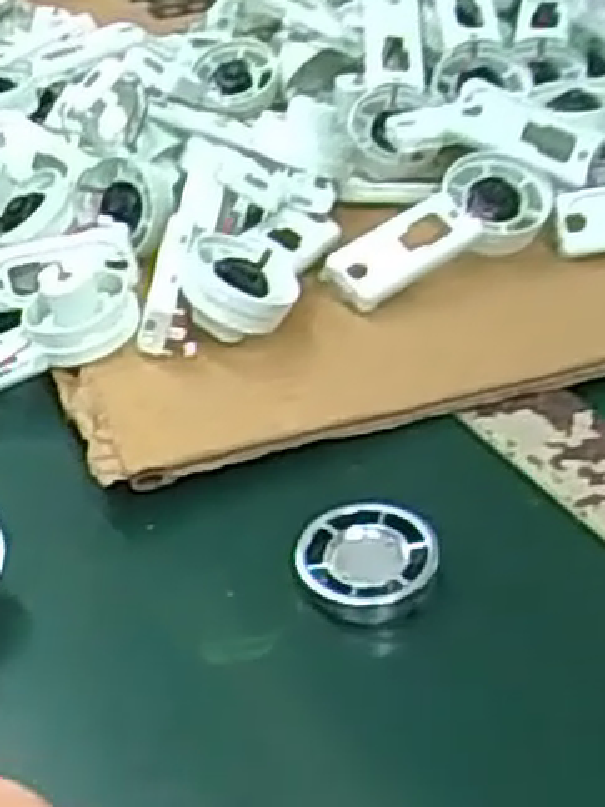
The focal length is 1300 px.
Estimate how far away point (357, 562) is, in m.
0.371
